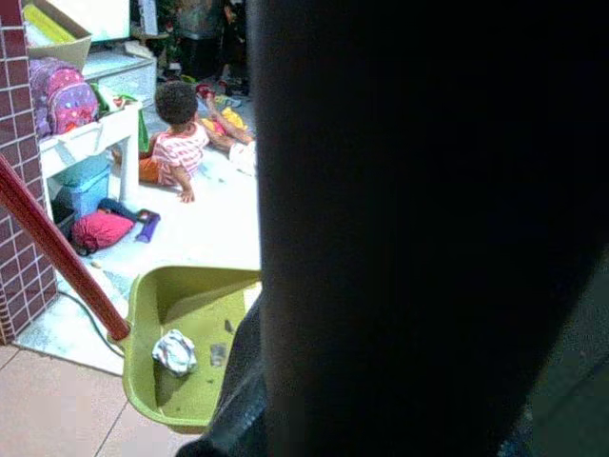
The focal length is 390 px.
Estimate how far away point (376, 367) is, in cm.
6.6
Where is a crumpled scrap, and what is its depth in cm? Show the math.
Pixel: (174, 350)
Edges: (160, 339), (194, 367)
Size in pixels = sqrt((194 - 160)^2 + (367 - 339)^2) = 44 px
Actual size: about 6.2 cm
Distance from the camera = focal length * actual size / size in pixels = 390 * 6.2 / 44 = 55.0 cm
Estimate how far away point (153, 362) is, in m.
0.51
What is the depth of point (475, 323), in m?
0.06
